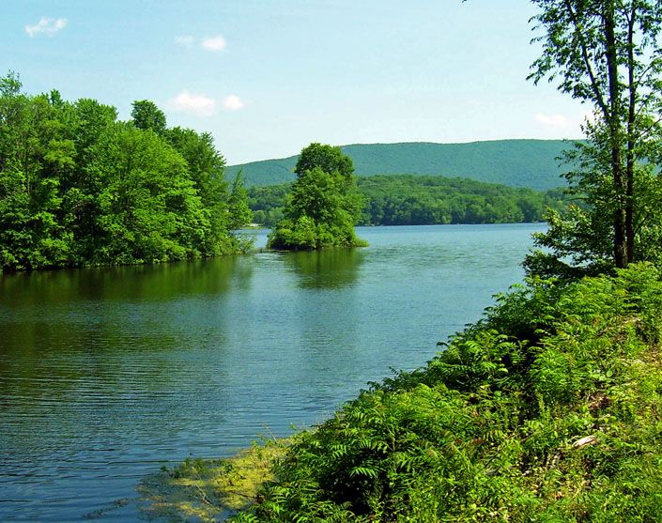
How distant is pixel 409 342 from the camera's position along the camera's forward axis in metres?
20.9

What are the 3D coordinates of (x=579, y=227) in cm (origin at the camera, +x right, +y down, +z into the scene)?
(885, -120, 2291)

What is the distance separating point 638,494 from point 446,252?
66508 mm

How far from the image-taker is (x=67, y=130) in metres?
53.2

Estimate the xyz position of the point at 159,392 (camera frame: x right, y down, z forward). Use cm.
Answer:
(-408, 312, 1530)

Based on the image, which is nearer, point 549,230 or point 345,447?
point 345,447

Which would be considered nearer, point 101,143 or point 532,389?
point 532,389

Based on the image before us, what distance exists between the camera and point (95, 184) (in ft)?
178

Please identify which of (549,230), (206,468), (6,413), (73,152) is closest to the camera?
(206,468)

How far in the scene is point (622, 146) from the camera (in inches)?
614

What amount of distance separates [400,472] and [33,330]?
69.3 ft

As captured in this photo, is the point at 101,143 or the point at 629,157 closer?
the point at 629,157

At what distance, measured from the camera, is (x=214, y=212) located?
229ft

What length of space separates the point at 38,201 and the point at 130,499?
46.4 m

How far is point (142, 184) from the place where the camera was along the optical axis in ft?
194

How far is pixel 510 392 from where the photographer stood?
725 centimetres

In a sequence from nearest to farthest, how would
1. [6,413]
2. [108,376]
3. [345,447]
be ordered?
[345,447]
[6,413]
[108,376]

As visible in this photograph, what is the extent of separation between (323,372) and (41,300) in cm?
2048

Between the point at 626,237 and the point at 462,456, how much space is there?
43.7 feet

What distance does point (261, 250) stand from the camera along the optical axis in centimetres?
7938

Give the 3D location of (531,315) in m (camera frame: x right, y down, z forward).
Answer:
(2.85, 0.78, 9.19)

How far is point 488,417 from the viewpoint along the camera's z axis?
6.60 meters

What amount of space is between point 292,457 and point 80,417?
284 inches
